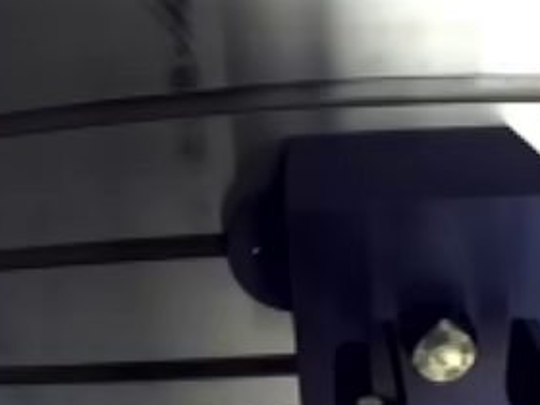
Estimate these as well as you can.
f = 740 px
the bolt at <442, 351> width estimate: 1.6 cm.
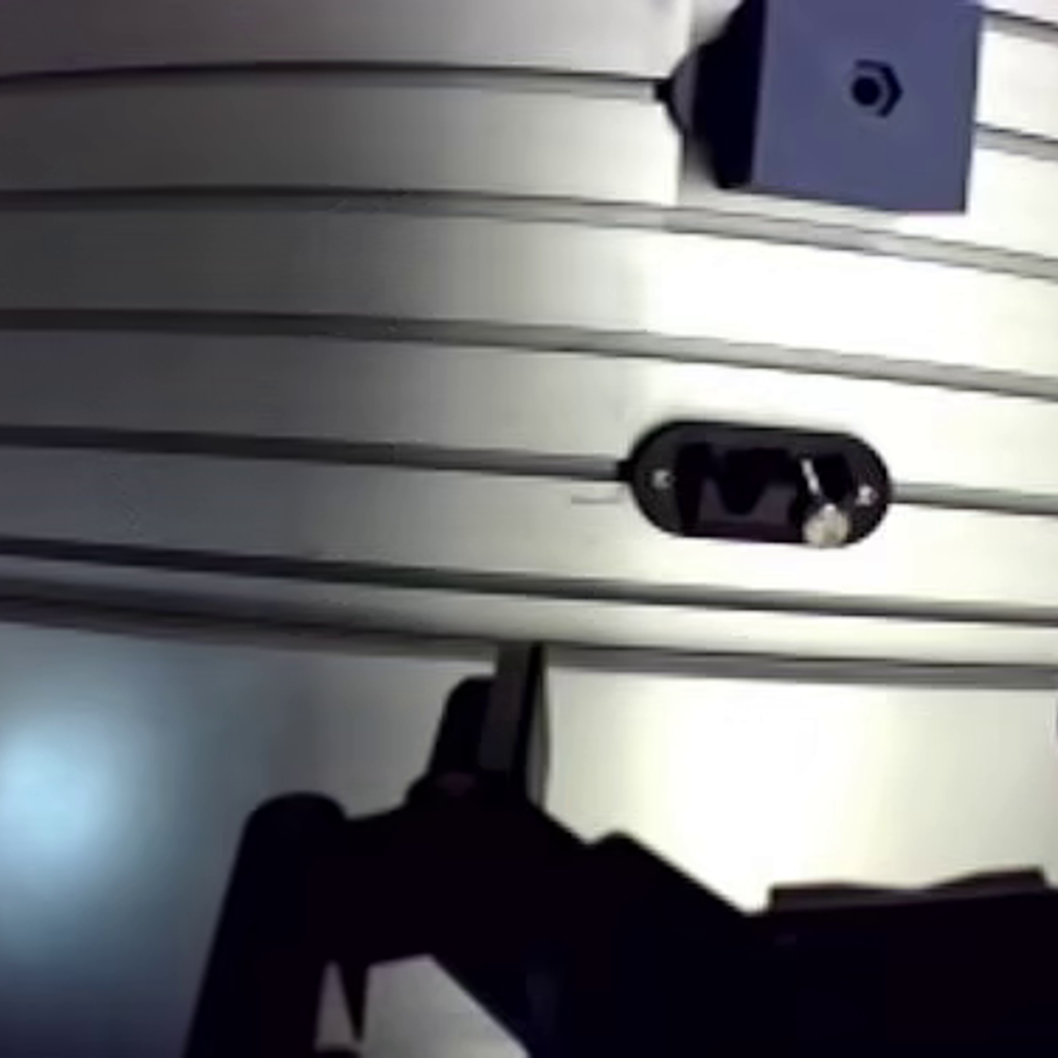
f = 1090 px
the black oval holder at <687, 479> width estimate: 4.6 cm.
